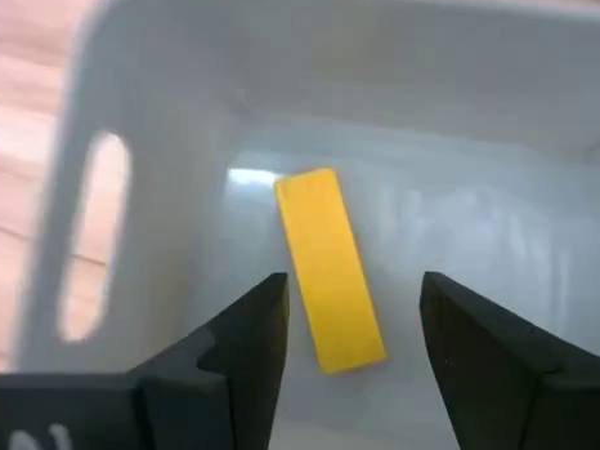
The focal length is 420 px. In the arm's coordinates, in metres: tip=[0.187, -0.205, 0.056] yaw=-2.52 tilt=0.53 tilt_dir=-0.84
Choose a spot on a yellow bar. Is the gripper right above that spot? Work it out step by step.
Yellow bar: pixel (309, 200)
Going straight down, the gripper lands at: (355, 291)
Offset right in the picture ≈ -0.016 m
Offset up in the picture ≈ 0.032 m
Picture right, in the arm's axes = (cos(yaw), sin(yaw)) = (cos(-2.52), sin(-2.52)) = (-0.813, -0.582)
Picture up, in the arm's axes = (-sin(yaw), cos(yaw)) = (0.582, -0.813)
Move = offset right × picture right + offset up × picture up = -0.016 × (-0.813, -0.582) + 0.032 × (0.582, -0.813) = (0.032, -0.017) m
New position = tip + move = (0.187, -0.205) + (0.032, -0.017) = (0.219, -0.222) m
Distance to move = √(0.032² + (-0.017)²) = 0.036 m
Lined up (within 0.02 m)? 0.036 ≥ 0.02, so no
